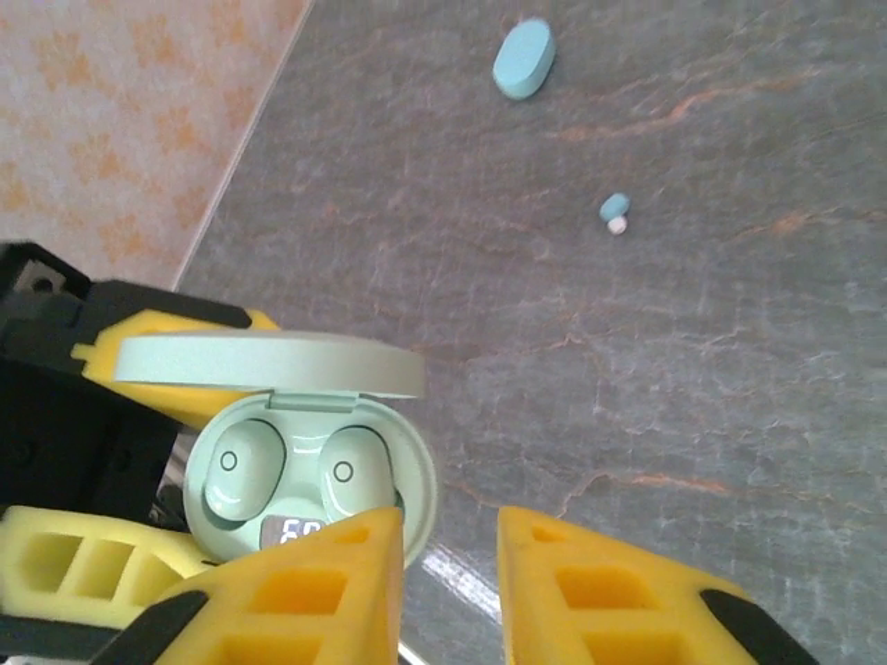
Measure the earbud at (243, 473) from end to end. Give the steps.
True size ≈ 2.2 cm
Edges: (228, 520), (261, 421)
Size in the image = √((261 − 228)² + (520 − 421)²) = 104 px
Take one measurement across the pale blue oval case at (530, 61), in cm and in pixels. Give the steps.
True size ≈ 4.3 cm
Edges: (502, 47), (548, 70)
Size in the image = √((548 − 502)² + (70 − 47)²) = 51 px
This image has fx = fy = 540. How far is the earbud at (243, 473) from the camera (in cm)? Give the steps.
Distance = focal length × true size ÷ size in the image = 540 × 2.2 ÷ 104 = 11.4 cm
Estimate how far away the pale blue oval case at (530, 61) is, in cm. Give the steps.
Distance = focal length × true size ÷ size in the image = 540 × 4.3 ÷ 51 = 45.5 cm
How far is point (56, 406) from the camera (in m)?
0.142
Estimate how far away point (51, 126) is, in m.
0.542
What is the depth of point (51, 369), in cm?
12.5
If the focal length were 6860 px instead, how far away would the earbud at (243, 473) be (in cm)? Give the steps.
Distance = focal length × true size ÷ size in the image = 6860 × 2.2 ÷ 104 = 145.1 cm
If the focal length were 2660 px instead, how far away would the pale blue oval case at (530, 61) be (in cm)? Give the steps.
Distance = focal length × true size ÷ size in the image = 2660 × 4.3 ÷ 51 = 224.3 cm
